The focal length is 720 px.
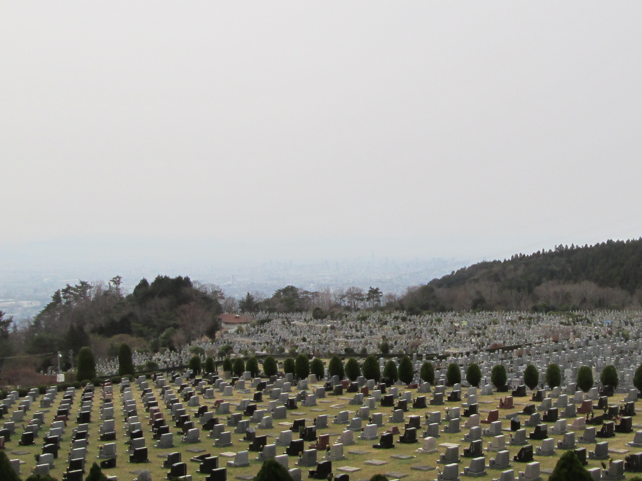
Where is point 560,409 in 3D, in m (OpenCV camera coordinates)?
(7.95, 5.62, 23.22)

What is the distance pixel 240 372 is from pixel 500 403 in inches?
599

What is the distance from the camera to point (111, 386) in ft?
111

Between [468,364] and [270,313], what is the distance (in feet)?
150

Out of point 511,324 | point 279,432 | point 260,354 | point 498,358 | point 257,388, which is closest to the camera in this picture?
point 279,432

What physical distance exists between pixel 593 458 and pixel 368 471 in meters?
5.38

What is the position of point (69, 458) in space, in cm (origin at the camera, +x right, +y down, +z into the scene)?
(-627, 549, 1860)

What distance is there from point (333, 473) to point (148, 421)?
9792mm

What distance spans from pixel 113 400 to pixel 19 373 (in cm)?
1492

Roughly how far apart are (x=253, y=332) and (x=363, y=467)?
142 feet

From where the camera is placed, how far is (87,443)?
67.0 feet

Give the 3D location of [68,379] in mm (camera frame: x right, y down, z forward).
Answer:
(-13346, 7448, 39441)

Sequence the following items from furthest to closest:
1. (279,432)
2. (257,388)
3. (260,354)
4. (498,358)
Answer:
(260,354) > (498,358) > (257,388) > (279,432)

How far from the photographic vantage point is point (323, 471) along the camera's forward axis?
1581cm

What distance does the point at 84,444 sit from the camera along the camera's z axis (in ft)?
65.6

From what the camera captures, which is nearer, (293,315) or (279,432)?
(279,432)

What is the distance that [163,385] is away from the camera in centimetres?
3404

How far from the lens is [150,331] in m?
64.6

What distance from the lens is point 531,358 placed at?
3668 cm

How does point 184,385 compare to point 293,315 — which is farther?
point 293,315

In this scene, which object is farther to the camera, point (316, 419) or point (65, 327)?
point (65, 327)

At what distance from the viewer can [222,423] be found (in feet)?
74.2

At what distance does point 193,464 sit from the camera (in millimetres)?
17785
